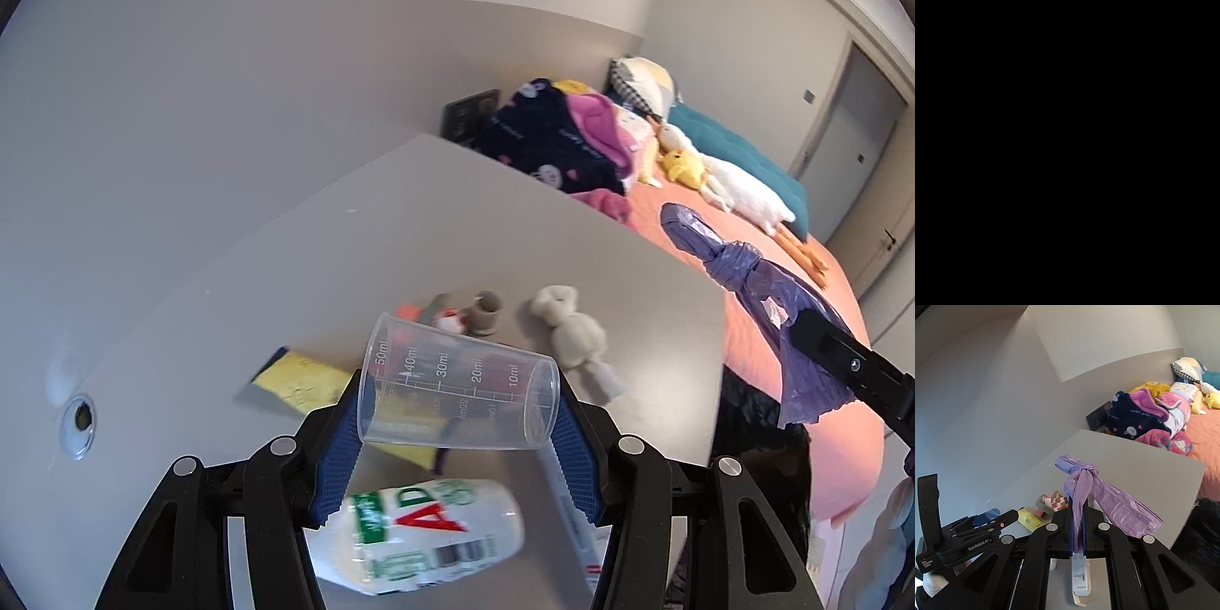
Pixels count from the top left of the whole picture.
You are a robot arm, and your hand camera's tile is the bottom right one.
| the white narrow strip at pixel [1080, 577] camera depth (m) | 0.173 |
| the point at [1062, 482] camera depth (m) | 0.413 |
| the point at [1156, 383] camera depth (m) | 0.680 |
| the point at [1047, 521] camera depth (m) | 0.323 |
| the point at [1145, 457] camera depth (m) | 0.345 |
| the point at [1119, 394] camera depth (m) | 0.538 |
